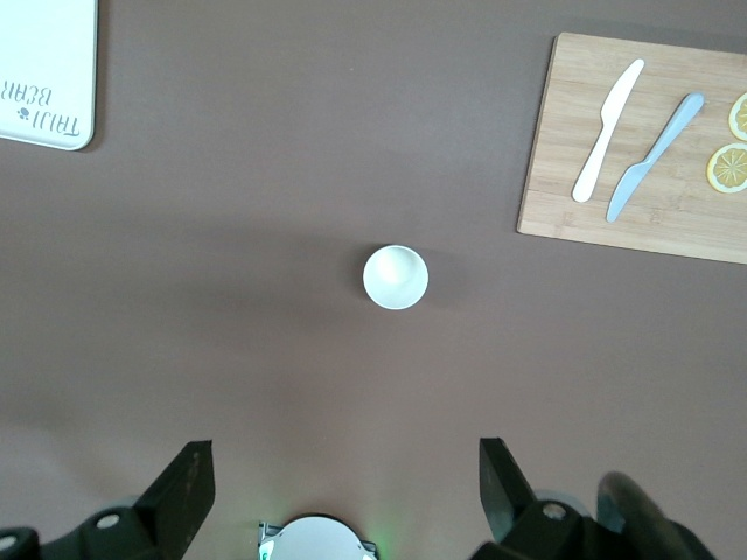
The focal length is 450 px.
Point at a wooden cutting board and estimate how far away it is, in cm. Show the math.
Location: (637, 140)
Endpoints: (631, 249), (656, 44)
Size in pixels = √((656 - 631)² + (249 - 44)²) = 207 px
Actual size ≈ 24.3 cm
Depth = focal length · actual size / size in pixels = 450 · 24.3 / 207 = 52.8 cm
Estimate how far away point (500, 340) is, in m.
0.625
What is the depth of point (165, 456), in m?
0.693
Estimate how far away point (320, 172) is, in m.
0.585
